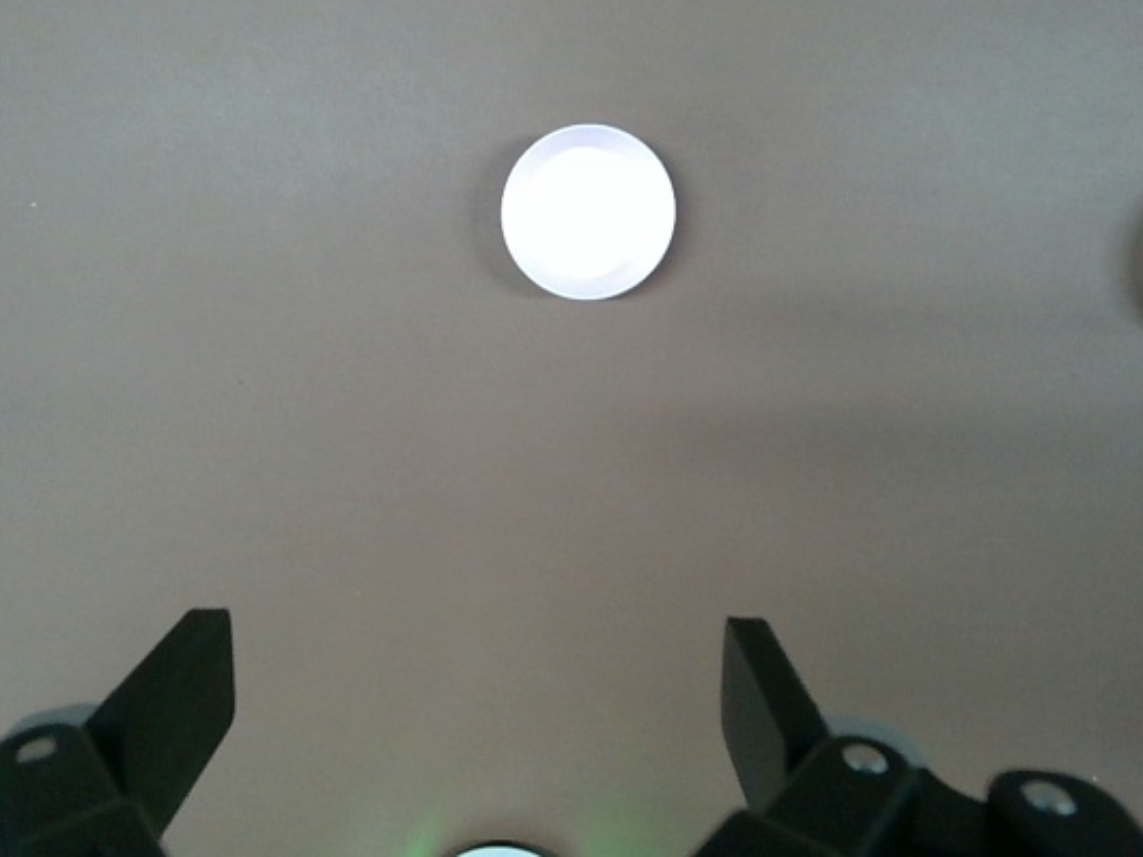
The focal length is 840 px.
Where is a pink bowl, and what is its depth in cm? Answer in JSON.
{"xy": [588, 212], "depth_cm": 61.1}
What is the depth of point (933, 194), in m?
0.60
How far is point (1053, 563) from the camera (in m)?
0.64
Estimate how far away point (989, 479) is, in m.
0.64
